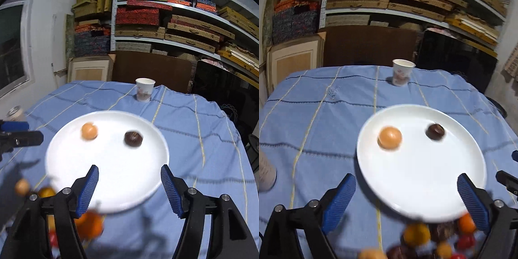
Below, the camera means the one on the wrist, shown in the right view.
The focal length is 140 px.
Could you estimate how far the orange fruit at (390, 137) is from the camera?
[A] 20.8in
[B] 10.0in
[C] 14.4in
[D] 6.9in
[B] 10.0in

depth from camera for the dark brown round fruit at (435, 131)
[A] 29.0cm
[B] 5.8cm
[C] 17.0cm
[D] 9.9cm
[A] 29.0cm

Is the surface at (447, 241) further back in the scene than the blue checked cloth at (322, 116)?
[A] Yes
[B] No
[B] No

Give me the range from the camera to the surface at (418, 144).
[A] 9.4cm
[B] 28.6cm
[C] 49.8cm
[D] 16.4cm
[B] 28.6cm

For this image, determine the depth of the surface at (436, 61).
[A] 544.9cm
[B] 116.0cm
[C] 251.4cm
[B] 116.0cm

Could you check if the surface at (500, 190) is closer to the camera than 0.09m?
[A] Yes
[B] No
[B] No

